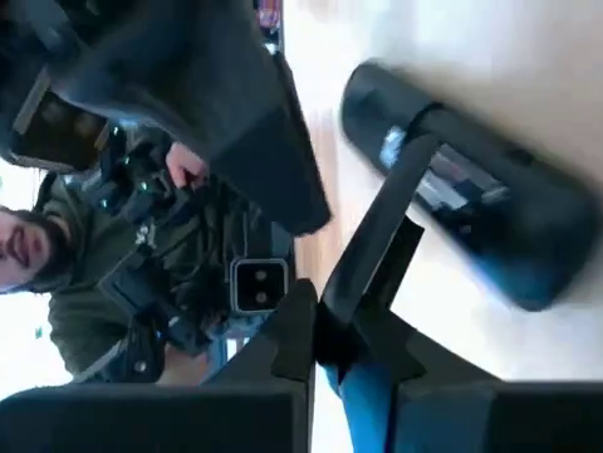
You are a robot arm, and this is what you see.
| the spot at pixel (390, 344) depth estimate | 6.8 cm |
| the spot at pixel (260, 291) depth estimate | 34.3 cm |
| real distance the spot at pixel (390, 344) to the spot at pixel (371, 122) | 12.0 cm |
| nearer item, the spot at pixel (371, 122) vs the spot at pixel (249, 122) | the spot at pixel (249, 122) |
| the spot at pixel (1, 320) depth (from camera) | 208.7 cm |
| camera depth of the spot at pixel (233, 159) | 12.1 cm |
| estimated depth of the spot at pixel (393, 20) | 17.8 cm |
